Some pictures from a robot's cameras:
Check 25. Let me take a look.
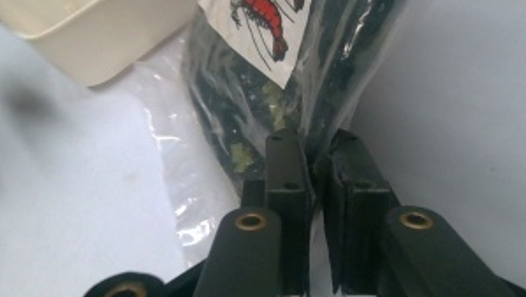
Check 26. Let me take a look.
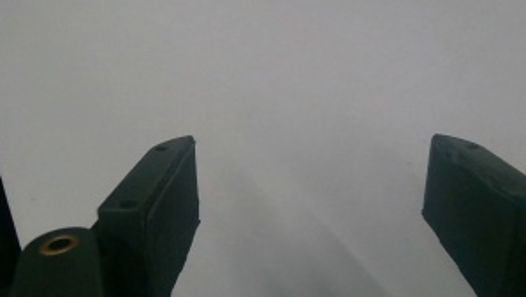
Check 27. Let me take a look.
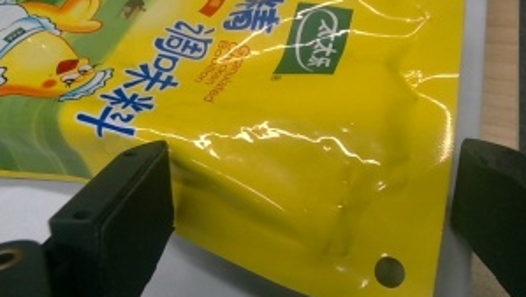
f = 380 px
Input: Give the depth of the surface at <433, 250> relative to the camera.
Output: 8.9 cm
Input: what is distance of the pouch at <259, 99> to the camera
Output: 10.8 cm
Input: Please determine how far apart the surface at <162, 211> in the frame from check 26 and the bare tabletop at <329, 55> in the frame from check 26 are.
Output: 14.1 cm
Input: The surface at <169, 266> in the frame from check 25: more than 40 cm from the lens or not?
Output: No
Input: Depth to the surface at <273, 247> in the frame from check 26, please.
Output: 13.7 cm
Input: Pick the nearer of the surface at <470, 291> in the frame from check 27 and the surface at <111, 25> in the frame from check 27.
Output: The surface at <470, 291> in the frame from check 27
